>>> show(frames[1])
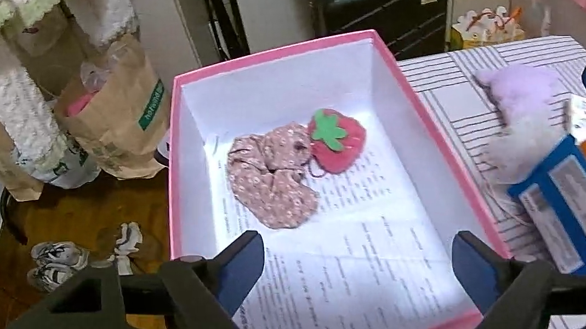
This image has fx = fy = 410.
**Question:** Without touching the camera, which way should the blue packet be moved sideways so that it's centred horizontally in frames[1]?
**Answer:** left

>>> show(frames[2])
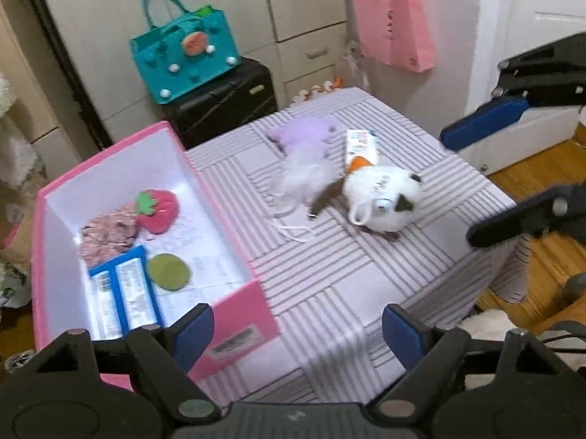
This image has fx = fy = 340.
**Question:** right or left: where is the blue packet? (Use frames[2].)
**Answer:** left

